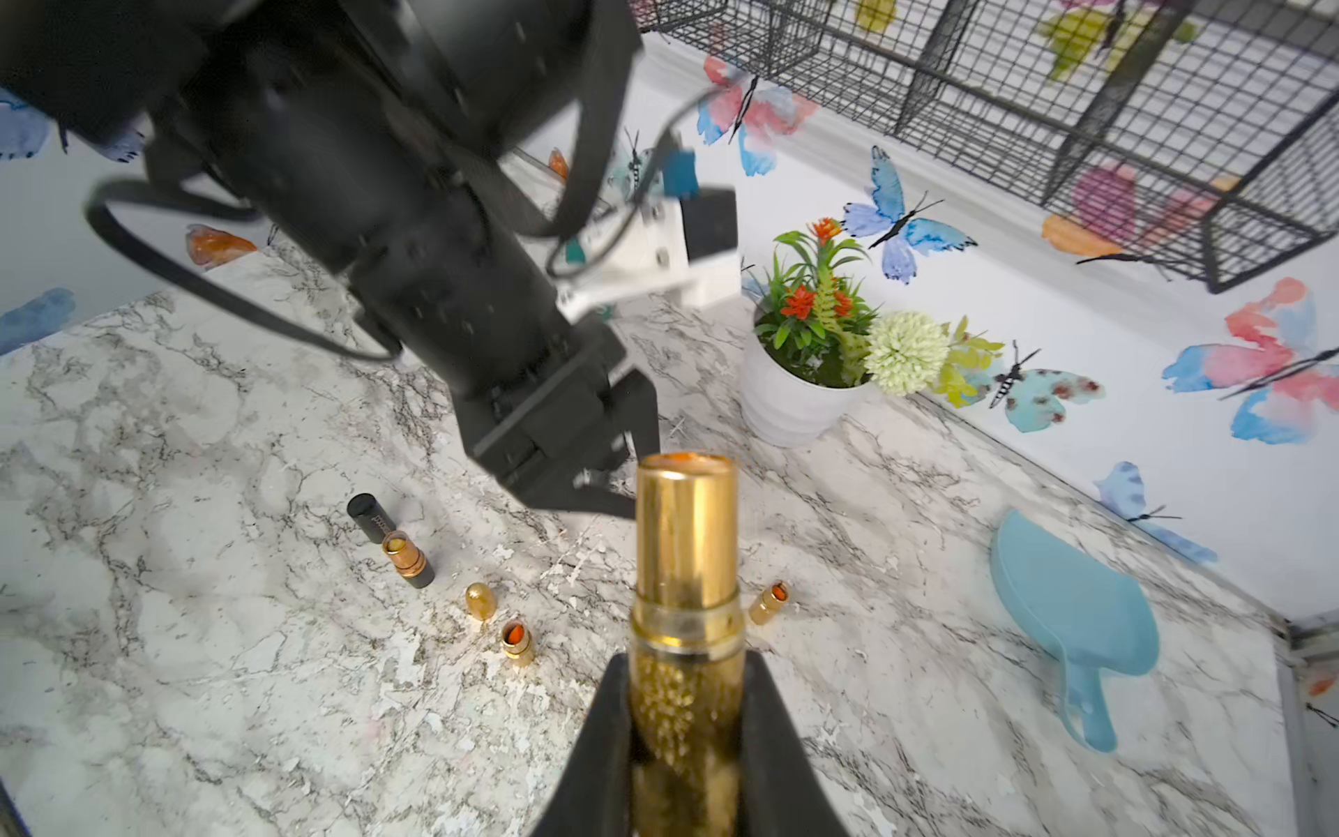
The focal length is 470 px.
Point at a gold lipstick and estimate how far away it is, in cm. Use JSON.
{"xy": [685, 649], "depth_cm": 7.1}
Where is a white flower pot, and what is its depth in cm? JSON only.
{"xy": [792, 408], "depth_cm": 42.6}
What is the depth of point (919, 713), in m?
0.372
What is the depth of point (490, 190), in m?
0.145
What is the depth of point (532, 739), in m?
0.325
